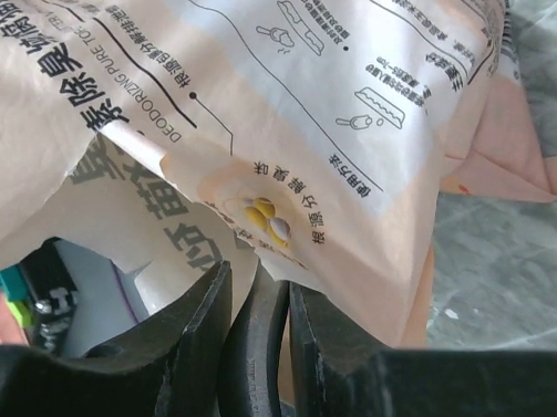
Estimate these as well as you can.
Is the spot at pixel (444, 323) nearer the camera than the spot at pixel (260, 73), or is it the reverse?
The spot at pixel (260, 73), by the look of it.
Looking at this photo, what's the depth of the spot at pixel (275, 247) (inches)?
Close to 5.5 inches.
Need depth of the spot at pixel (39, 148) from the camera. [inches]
Its depth is about 5.5 inches.
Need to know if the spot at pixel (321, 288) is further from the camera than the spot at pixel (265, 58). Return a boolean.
false
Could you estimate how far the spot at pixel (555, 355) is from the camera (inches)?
That's 1.3 inches.
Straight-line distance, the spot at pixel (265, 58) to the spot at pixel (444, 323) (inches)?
That's roughly 8.0 inches.
